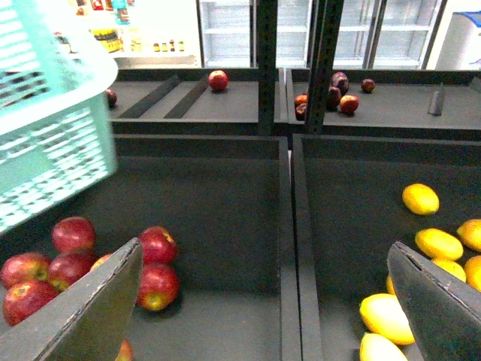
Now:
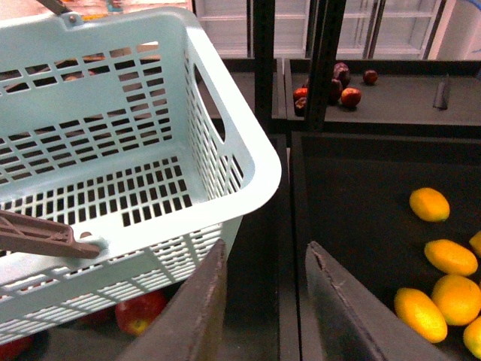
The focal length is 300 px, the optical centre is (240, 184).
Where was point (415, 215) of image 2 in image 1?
[407, 209]
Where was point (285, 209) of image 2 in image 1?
[287, 203]
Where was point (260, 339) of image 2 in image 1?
[264, 314]
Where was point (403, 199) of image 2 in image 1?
[397, 195]
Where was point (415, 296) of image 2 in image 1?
hidden
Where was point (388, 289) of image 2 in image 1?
[381, 273]
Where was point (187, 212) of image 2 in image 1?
moved
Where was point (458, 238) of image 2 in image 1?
[447, 228]
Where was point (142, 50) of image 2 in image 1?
moved
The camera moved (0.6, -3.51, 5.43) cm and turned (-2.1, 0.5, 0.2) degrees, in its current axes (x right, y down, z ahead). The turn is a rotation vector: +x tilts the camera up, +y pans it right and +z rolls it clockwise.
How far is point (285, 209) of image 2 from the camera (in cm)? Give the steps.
Match in image 1: (287, 203)
Lens distortion: small
Corrected for the turn = (287, 203) rotated by (2.1, -0.5, -0.2) degrees = (284, 192)
Disparity in y = 192 - 209 = -17 px
Pixels from centre = 192 - 184 = 8 px
Depth = (focal length * move down - pixels from centre * move ahead) / disparity = (300 * (-3.51) - 8 * 5.43) / (-17) = (-1053 - 43.44) / (-17) = -1096.44 / (-17) = 64.5 cm
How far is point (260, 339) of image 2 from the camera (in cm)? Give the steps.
Match in image 1: (264, 314)
Lens distortion: small
Corrected for the turn = (264, 314) rotated by (2.1, -0.5, -0.2) degrees = (261, 301)
Disparity in y = 301 - 339 = -38 px
Pixels from centre = 301 - 184 = 117 px
Depth = (focal length * move down - pixels from centre * move ahead) / disparity = (300 * (-3.51) - 117 * 5.43) / (-38) = (-1053 - 635.31) / (-38) = -1688.31 / (-38) = 44.4 cm
